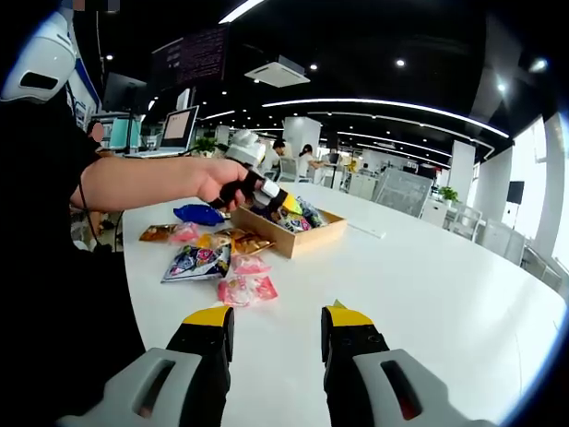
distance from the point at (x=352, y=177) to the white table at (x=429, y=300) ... 543.9cm
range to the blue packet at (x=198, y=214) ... 39.1cm
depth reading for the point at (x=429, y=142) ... 441.6cm
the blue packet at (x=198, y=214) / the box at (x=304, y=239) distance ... 23.0cm
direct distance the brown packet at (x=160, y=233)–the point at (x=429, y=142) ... 659.3cm
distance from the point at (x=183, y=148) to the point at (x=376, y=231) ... 90.6cm
